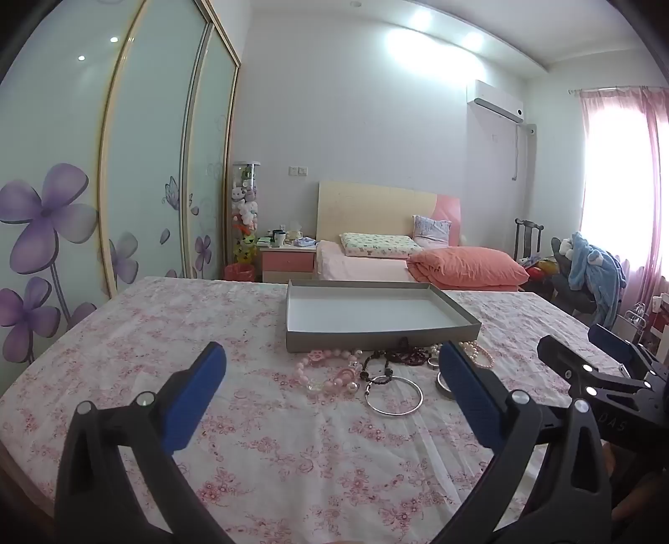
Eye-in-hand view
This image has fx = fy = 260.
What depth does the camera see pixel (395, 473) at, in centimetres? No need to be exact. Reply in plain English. Relative to the camera, pixel (395, 473) sits at a depth of 17 cm.
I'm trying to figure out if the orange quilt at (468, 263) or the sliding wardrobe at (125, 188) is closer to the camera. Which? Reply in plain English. Of the two, the orange quilt at (468, 263) and the sliding wardrobe at (125, 188), the one nearest the camera is the sliding wardrobe.
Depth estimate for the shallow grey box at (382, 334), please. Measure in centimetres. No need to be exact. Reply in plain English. The depth of the shallow grey box at (382, 334) is 35 cm.
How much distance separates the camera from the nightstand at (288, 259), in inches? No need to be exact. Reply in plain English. Along the camera's viewing axis, the nightstand at (288, 259) is 83 in out.
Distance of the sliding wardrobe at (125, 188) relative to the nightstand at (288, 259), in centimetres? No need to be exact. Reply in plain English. The straight-line distance between the nightstand at (288, 259) and the sliding wardrobe at (125, 188) is 144 cm.
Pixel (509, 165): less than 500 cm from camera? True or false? true
